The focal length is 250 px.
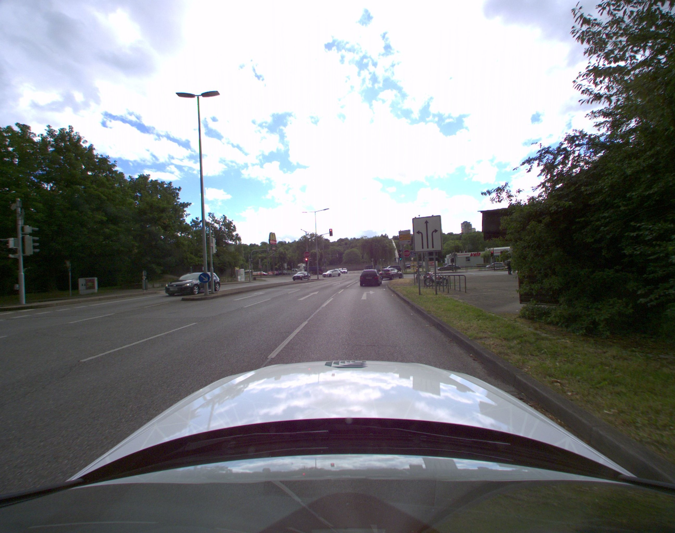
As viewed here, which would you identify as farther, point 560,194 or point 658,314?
point 560,194

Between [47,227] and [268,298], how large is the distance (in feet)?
69.3

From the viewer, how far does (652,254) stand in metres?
3.33

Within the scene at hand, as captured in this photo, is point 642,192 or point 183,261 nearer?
point 642,192

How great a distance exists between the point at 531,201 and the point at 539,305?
248cm

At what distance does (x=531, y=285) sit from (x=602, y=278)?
51.3 inches

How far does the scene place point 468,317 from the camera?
6362 mm

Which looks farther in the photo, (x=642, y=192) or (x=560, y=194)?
(x=560, y=194)

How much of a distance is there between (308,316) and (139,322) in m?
5.09

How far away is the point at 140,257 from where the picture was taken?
28587mm

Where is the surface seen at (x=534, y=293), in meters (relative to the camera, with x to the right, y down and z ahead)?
(5.09, 0.75, 6.69)

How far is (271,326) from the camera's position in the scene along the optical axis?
6.77 meters

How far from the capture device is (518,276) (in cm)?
580

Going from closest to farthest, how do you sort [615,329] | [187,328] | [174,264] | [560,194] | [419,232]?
[615,329] < [560,194] < [187,328] < [419,232] < [174,264]

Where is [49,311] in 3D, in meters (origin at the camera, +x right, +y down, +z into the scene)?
(-12.20, 1.91, 10.52)

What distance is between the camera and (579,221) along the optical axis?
17.2 feet

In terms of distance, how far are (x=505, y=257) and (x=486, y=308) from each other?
8.54ft

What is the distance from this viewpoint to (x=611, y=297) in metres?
5.25

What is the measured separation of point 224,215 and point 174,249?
11.6 meters

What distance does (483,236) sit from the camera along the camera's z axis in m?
7.35

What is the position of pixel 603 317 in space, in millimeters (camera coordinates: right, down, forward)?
(4876, 960, 4709)

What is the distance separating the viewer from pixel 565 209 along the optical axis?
18.0 feet

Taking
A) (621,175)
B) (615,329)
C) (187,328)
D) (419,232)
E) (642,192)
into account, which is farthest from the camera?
(419,232)
